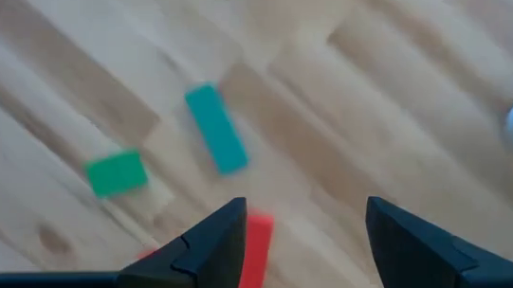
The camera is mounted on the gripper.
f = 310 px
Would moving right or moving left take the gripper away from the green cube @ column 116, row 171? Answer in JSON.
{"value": "right"}

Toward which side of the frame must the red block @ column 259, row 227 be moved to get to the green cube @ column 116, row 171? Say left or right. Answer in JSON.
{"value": "left"}

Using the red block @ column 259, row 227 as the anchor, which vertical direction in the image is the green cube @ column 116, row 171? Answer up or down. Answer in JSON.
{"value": "up"}

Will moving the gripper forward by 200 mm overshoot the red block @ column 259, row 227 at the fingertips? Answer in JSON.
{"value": true}

